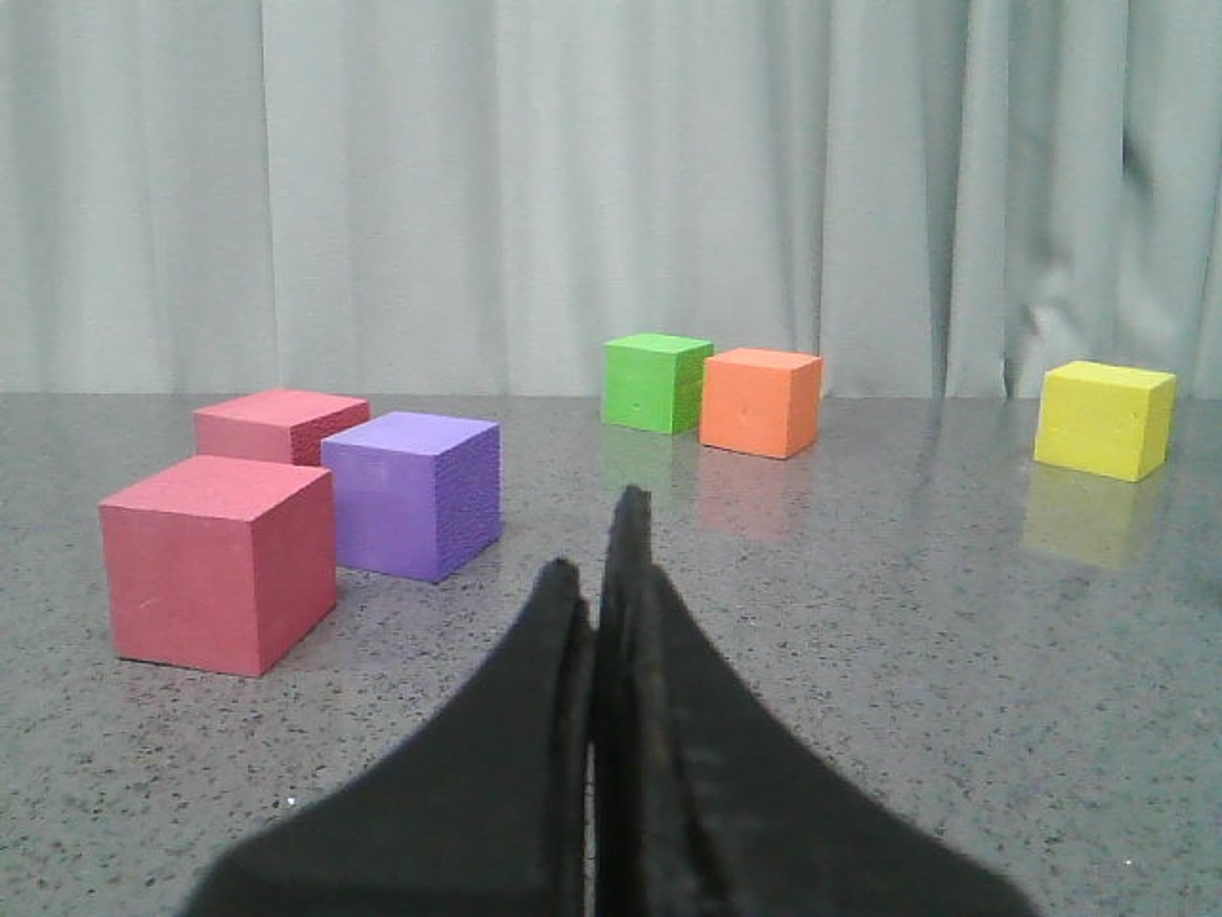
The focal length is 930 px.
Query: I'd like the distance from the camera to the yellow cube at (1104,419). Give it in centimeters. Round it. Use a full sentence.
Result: The distance between the lens and the yellow cube at (1104,419) is 59 centimeters.
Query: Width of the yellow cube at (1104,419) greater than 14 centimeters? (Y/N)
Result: N
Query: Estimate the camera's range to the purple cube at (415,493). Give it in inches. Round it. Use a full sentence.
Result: The purple cube at (415,493) sits 16 inches from the camera.
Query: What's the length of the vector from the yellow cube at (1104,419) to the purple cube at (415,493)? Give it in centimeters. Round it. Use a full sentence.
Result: A string stretched from the yellow cube at (1104,419) to the purple cube at (415,493) would measure 43 centimeters.
